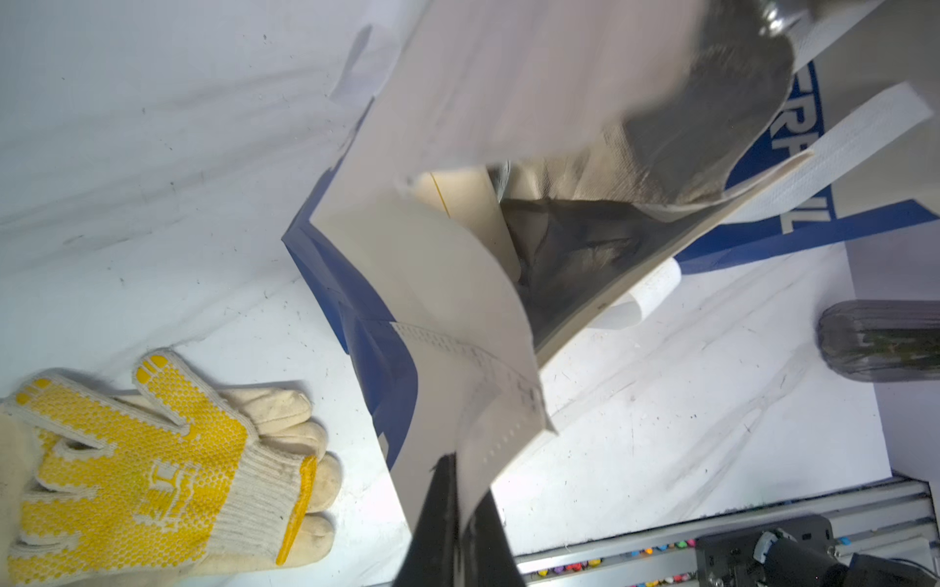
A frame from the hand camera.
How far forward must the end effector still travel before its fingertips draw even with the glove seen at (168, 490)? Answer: Roughly 3.7 in
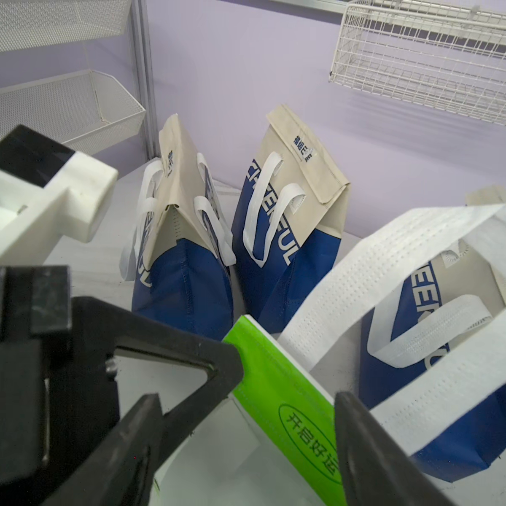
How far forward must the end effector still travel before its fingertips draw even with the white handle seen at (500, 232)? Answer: Roughly 1.5 in
